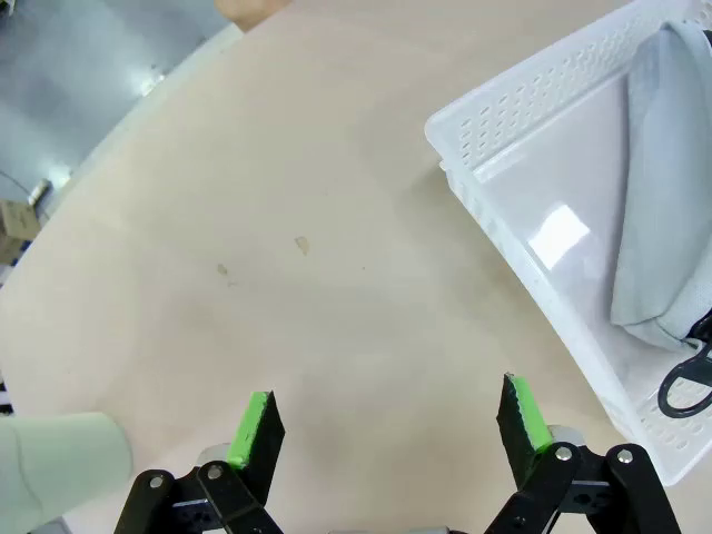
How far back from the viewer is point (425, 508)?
0.226m

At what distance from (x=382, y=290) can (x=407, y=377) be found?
56mm

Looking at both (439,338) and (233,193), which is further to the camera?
(233,193)

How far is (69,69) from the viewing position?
3.892 feet

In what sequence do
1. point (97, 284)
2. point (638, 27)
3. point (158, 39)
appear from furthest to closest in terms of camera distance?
1. point (158, 39)
2. point (97, 284)
3. point (638, 27)

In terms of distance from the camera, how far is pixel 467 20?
0.866 feet

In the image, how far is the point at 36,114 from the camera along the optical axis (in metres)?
1.229

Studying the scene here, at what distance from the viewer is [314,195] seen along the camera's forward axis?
0.266m

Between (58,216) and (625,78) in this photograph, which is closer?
(625,78)

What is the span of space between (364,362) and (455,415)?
66mm

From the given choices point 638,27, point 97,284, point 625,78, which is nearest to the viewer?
point 638,27

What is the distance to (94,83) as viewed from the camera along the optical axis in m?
1.331

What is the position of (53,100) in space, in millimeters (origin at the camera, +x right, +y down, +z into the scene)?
(-1289, -733, 1248)

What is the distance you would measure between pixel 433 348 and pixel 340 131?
0.519ft

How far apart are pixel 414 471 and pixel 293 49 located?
1.055 ft

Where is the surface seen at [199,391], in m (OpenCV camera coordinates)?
(-0.112, 0.083, 0.263)

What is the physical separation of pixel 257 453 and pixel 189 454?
0.193m

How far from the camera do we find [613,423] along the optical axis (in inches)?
8.06

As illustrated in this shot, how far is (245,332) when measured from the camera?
0.262 meters

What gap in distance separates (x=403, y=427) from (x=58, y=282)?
32.6 centimetres

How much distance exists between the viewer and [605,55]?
8.06 inches

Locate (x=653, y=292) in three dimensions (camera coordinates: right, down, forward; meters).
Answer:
(0.185, 0.012, 0.204)

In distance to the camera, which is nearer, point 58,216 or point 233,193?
point 233,193
